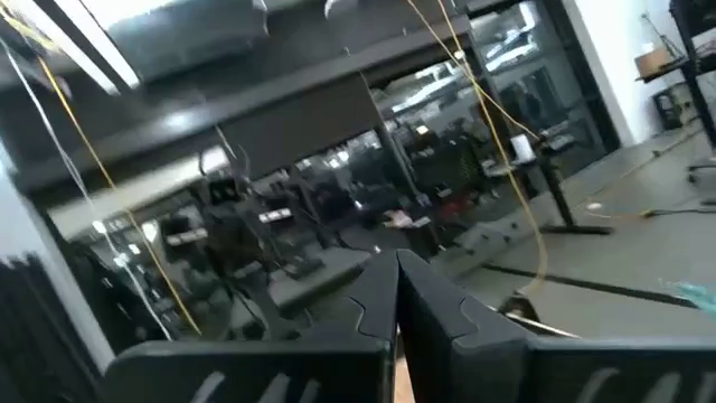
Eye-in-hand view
Report the depth value at the surface at (605, 258). Use cm.

260

Report the depth value at the surface at (68, 237). Use cm.

310

Report the depth value at the surface at (599, 277). Use cm.

240

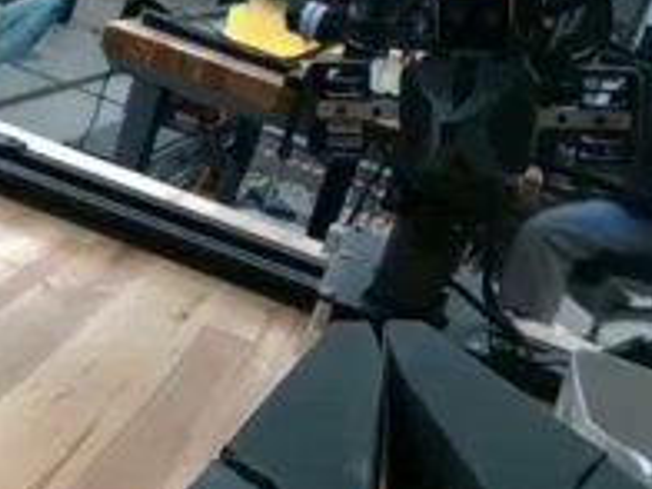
Report the depth value at the surface at (171, 420). Use cm.

55

Report the depth value at the surface at (543, 164). Use cm.

62

Report the depth value at the surface at (181, 44). Use cm.

182

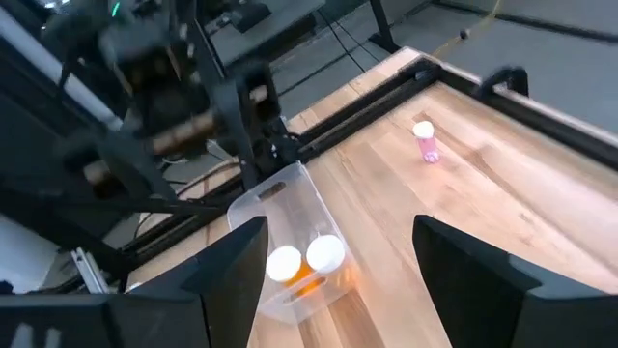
Report the depth value at the surface at (509, 230). Use cm.

36

Report the depth value at the surface at (368, 284). Use cm.

39

Report the depth value at the surface at (10, 112). Use cm.

225

